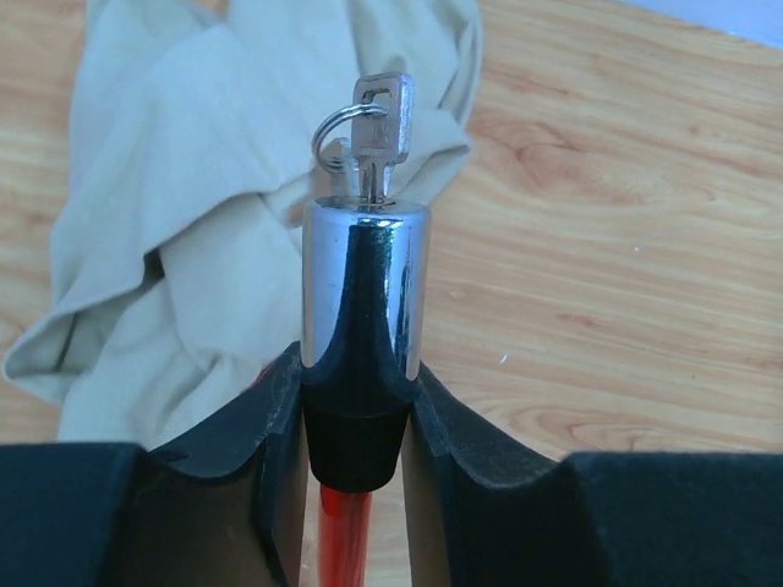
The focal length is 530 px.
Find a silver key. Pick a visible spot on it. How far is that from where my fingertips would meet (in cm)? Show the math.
Where the fingertips would meet: pixel (358, 364), depth ≈ 14.9 cm
Silver key: pixel (378, 131), depth ≈ 9.6 cm
Forward = object depth − fingertip depth = 9.6 − 14.9 = -5.3 cm
Right of the fingertips ≈ 0.4 cm
Down from the fingertips ≈ -4.9 cm
Total distance = √(forward² + right² + down²) = √((-5.3)² + 0.4² + (-4.9)²) = 7.2 cm
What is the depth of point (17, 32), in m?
0.318
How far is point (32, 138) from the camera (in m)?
0.304
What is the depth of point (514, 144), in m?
0.357
